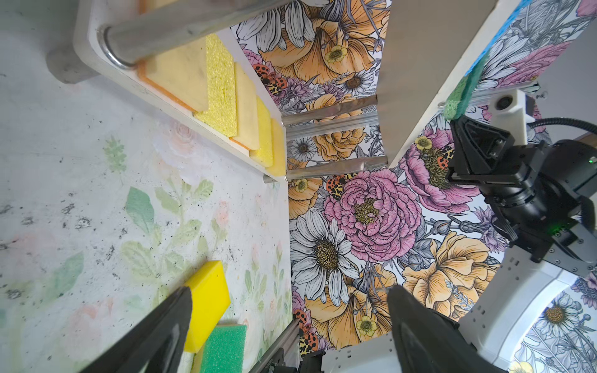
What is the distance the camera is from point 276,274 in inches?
24.47

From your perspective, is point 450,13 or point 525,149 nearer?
point 450,13

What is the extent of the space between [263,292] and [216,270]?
24.8 cm

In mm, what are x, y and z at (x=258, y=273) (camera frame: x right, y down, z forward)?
(-81, 210, 508)

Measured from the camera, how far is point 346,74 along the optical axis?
27.75 inches

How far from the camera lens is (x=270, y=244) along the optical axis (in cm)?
60.0

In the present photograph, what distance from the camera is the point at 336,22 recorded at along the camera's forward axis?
54.4 cm

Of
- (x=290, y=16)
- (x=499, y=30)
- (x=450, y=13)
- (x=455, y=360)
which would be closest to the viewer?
(x=455, y=360)

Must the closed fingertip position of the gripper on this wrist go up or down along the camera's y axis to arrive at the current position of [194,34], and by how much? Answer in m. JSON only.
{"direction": "up", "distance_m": 0.147}

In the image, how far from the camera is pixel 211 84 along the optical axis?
0.855 ft

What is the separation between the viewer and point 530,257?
1.076 feet

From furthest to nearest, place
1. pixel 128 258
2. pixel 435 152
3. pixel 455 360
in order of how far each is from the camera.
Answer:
pixel 435 152 > pixel 128 258 > pixel 455 360

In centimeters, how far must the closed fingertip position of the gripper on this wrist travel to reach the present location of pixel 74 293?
20.0

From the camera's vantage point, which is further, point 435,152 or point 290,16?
point 435,152

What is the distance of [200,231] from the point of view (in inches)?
12.84

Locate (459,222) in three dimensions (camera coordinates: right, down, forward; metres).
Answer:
(0.591, 0.138, 0.740)

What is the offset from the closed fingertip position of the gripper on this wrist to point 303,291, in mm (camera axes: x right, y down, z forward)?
(46, 352, 720)

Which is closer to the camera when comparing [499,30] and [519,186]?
[499,30]

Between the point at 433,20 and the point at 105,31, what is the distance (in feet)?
0.958

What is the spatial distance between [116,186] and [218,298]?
0.651ft

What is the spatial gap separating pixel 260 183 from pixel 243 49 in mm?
367

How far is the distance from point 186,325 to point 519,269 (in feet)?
1.587

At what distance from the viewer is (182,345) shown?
87 mm

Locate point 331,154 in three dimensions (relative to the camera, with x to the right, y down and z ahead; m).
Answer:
(0.175, -0.108, 0.942)

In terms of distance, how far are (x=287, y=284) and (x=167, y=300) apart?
27.15 inches

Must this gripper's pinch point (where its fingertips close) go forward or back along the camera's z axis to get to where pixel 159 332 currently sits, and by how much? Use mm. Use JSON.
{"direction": "back", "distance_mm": 25}

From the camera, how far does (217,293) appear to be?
1.018 ft
